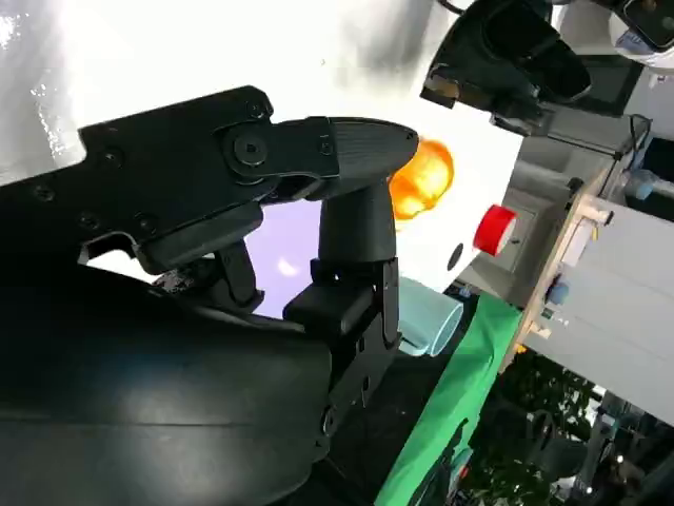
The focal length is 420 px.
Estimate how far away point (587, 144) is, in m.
2.41
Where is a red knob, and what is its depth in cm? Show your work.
Pixel: (494, 230)
Edges: (483, 252), (505, 207)
Span in the image = √((505 - 483)² + (252 - 207)²) = 50 px
Physical span ≈ 9.8 cm
Depth = focal length · physical span / span in the image = 420 · 9.8 / 50 = 82.3 cm
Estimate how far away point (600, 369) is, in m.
2.44
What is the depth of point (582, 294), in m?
2.31
